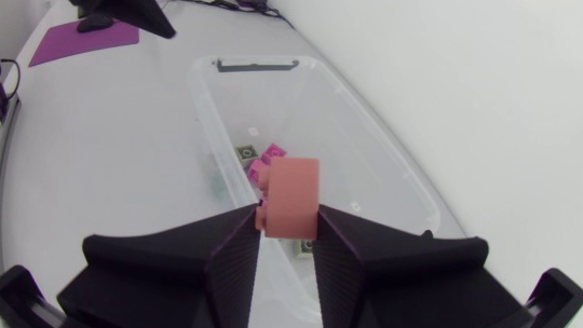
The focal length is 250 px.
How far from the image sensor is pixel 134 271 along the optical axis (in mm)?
37

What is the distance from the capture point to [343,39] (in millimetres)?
671

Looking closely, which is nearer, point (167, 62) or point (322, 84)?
point (322, 84)

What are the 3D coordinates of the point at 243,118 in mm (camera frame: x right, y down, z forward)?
(-93, -88, 463)

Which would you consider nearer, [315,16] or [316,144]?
[316,144]

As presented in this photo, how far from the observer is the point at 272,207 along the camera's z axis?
3.69 inches

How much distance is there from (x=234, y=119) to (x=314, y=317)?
1.265ft

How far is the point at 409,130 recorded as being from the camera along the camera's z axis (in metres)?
0.58

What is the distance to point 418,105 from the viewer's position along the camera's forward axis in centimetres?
54.2

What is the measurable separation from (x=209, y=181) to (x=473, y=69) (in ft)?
1.86

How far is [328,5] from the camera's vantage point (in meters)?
0.67

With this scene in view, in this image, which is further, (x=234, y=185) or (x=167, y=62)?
(x=167, y=62)

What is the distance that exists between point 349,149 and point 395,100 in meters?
0.38

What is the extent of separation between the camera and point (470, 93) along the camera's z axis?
419 millimetres

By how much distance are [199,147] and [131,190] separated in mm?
135

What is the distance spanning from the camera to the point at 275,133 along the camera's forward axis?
0.41 meters

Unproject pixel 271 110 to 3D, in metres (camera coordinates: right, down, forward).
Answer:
(-0.031, -0.083, 0.373)

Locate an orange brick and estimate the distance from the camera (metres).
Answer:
(290, 191), 0.095 metres
